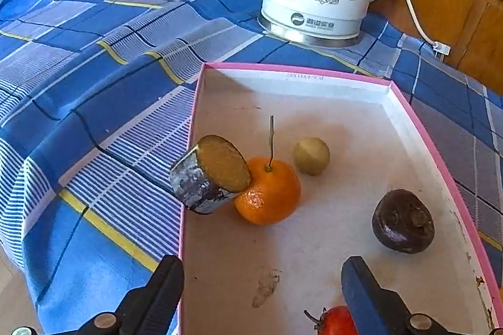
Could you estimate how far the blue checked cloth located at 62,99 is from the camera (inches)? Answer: 10 inches
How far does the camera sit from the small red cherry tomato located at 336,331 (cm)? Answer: 13 centimetres
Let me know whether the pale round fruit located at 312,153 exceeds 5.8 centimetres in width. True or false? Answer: False
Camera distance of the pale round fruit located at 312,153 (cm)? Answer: 21 centimetres
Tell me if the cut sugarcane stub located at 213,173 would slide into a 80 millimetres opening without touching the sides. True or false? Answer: True
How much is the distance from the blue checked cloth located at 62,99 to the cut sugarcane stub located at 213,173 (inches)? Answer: 8 inches
